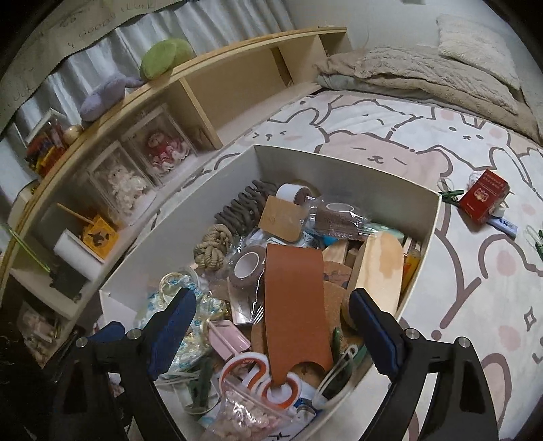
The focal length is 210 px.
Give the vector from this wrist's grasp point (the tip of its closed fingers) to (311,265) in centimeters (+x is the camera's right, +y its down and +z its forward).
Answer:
(2.8, -1.2, 2.7)

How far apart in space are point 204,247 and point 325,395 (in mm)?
198

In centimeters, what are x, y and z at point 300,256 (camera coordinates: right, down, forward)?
(2.0, 1.7, 15.9)

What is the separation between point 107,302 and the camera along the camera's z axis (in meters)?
0.189

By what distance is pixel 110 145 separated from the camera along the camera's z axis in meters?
0.398

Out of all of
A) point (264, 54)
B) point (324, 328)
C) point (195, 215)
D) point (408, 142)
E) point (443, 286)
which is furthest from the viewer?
point (264, 54)

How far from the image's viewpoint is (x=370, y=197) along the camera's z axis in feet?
0.707

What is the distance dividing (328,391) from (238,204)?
0.252 meters

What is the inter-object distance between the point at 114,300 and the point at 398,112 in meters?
0.778

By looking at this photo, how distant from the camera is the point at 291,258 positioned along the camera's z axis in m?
0.157

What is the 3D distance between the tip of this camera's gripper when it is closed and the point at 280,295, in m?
0.018

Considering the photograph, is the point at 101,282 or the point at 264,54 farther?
the point at 264,54

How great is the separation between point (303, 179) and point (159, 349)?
0.850 ft

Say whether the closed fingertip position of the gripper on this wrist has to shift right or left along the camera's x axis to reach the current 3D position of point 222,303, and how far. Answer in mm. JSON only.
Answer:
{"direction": "left", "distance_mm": 50}

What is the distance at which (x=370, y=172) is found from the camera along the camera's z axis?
19.4 cm

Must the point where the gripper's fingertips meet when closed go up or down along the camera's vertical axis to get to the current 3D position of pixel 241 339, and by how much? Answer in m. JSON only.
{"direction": "down", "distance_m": 0.050}

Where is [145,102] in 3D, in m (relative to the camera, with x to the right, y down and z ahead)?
(-0.348, -0.358, 0.408)

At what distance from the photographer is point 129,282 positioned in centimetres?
22.5

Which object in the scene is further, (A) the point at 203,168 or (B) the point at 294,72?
(B) the point at 294,72

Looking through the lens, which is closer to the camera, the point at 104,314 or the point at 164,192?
the point at 104,314

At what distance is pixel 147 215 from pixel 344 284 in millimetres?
506

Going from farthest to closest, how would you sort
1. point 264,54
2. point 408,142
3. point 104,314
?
1. point 264,54
2. point 408,142
3. point 104,314

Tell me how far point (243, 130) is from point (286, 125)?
135 millimetres

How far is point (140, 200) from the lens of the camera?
503mm

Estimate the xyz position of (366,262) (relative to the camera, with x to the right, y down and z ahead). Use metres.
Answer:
(0.072, 0.022, 0.150)

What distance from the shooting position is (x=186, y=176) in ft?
1.730

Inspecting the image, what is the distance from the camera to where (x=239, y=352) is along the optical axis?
0.475 feet
